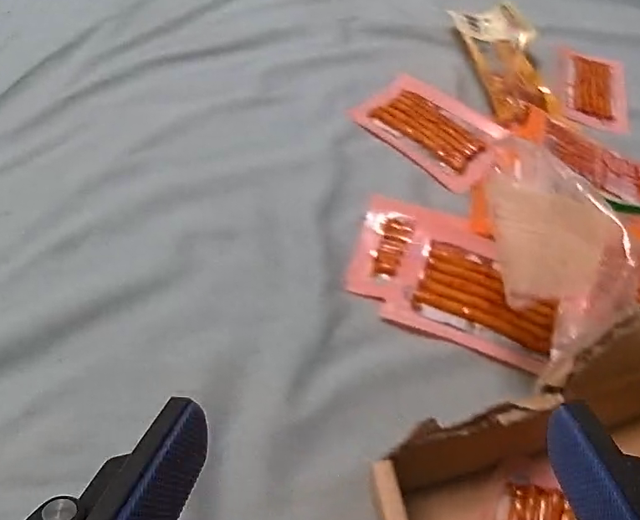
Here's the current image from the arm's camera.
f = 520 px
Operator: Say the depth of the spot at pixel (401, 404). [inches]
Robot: 9.7 inches, roughly.
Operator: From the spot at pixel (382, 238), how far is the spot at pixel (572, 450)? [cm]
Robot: It comes to 21.4 centimetres.
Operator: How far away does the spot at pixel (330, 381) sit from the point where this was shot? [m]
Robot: The spot at pixel (330, 381) sits about 0.255 metres away.
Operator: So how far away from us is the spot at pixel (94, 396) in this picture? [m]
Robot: 0.252 metres, roughly.
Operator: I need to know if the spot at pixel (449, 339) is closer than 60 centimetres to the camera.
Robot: yes
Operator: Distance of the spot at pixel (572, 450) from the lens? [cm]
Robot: 9.4 centimetres, roughly.
